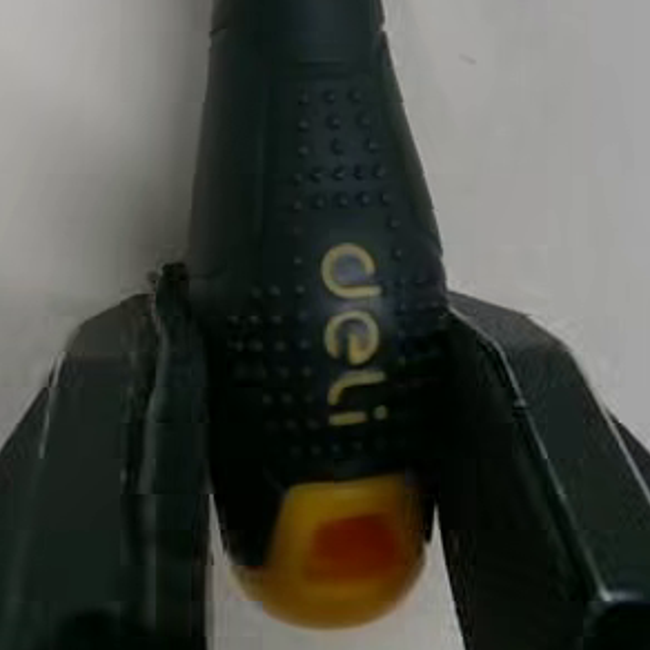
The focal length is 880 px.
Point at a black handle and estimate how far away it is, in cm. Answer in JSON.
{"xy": [314, 248], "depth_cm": 8.0}
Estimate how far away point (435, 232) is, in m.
0.09
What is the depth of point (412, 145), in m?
0.09
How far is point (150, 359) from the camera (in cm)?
7.4
